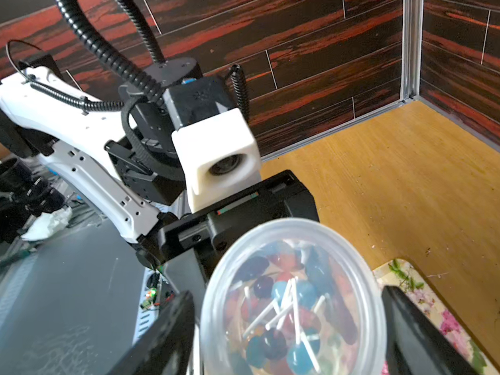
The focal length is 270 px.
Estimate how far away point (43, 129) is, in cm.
33.8
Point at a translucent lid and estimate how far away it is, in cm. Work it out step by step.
Pixel: (331, 358)
Endpoints: (203, 305), (382, 305)
Apparent size = 382 - 203 = 179 px
Physical size ≈ 5.4 cm
Depth = focal length * physical size / apparent size = 270 * 5.4 / 179 = 8.1 cm
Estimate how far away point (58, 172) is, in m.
0.423
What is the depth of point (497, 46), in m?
0.541
